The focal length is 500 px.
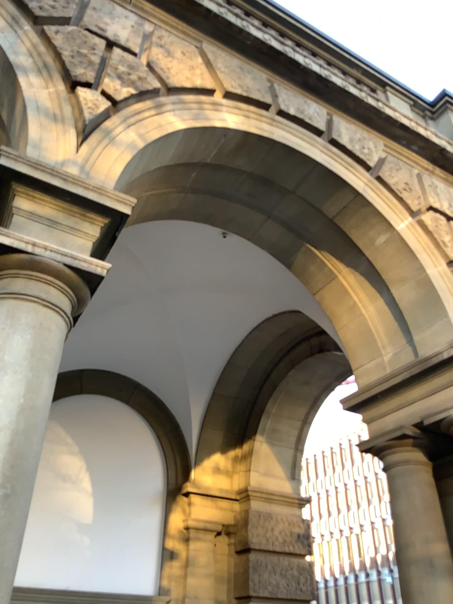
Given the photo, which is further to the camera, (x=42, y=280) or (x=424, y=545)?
(x=424, y=545)

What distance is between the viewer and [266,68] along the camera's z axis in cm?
398

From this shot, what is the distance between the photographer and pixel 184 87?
3320 mm

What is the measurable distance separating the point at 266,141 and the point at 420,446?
8.16 ft

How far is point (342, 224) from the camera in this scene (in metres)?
4.11

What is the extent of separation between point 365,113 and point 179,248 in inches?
80.8

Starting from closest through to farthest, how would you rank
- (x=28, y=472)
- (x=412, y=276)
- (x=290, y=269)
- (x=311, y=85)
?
(x=28, y=472), (x=412, y=276), (x=311, y=85), (x=290, y=269)

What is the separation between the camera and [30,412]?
5.86 ft

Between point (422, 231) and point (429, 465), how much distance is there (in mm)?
1756

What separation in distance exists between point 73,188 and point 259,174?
1.99 meters

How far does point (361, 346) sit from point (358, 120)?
1.94 m

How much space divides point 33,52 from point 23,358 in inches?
73.6

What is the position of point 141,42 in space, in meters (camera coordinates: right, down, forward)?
(-0.55, -1.65, 3.26)

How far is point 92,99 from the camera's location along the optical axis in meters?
2.75

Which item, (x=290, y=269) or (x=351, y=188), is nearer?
(x=351, y=188)

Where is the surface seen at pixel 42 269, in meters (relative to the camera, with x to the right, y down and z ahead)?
(-0.76, -0.11, 2.08)

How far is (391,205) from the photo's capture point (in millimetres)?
3973

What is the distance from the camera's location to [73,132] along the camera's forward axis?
2.57m

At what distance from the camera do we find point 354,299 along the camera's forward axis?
432 cm

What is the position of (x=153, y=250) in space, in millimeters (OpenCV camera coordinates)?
(-703, -446, 4867)

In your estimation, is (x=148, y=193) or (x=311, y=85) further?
(x=311, y=85)

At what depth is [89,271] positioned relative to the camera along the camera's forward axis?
2.17m

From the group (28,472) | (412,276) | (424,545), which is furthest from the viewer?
(412,276)
